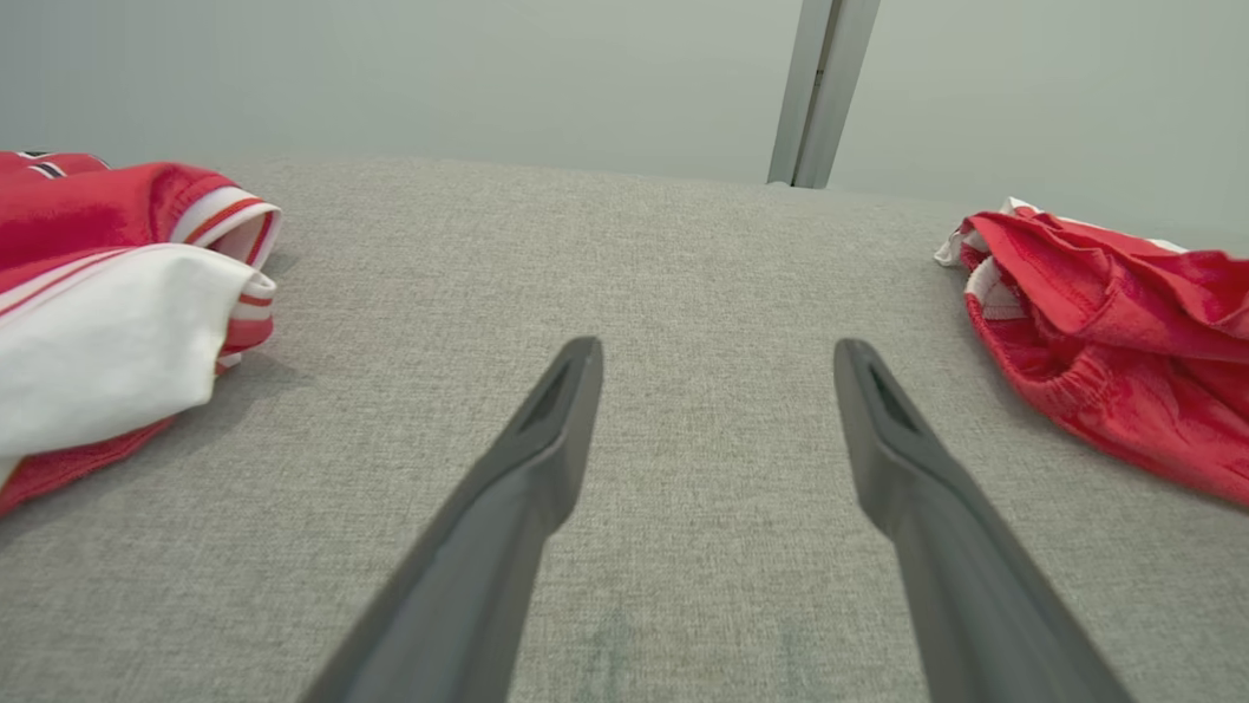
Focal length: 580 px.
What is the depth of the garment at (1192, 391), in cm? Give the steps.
Actual size: about 8.3 cm
Edge pixels: (1171, 478), (1227, 256)
Size in the image = sqrt((1227 - 1171)^2 + (478 - 256)^2) = 229 px
Depth = focal length * actual size / size in the image = 580 * 8.3 / 229 = 21.0 cm
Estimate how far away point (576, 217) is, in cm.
31.0
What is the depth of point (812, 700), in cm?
14.4
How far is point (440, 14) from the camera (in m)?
0.55
